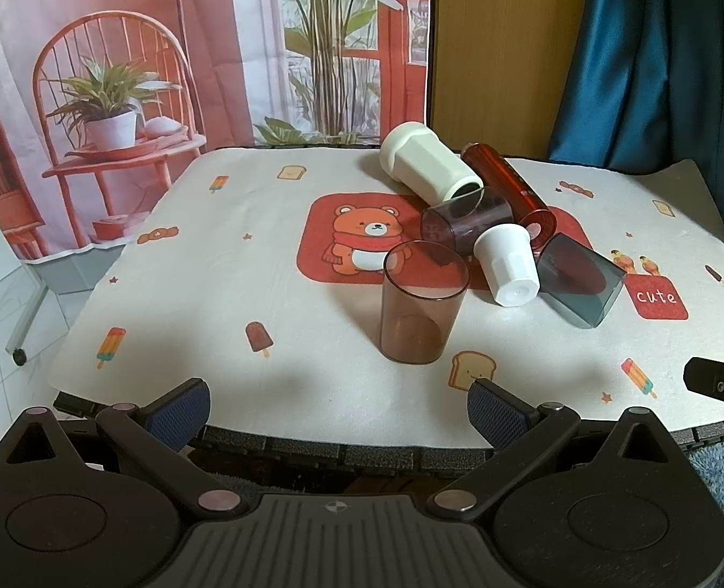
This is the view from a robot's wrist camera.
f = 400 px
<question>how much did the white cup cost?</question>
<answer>i can't tell the price of the white cup from a photo.</answer>
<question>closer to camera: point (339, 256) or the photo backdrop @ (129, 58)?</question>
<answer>point (339, 256)</answer>
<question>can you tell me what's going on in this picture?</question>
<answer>a black two-fingered gripper is in front of a table with a cartoon-print cover and several cups on it, with a printed backdrop and a blue curtain behind.</answer>
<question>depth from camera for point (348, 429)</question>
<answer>~31.6 centimeters</answer>
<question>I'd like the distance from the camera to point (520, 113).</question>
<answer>~67.0 centimeters</answer>
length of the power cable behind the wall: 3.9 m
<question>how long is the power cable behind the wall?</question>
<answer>3.9 m</answer>
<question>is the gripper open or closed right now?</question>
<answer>it's open</answer>
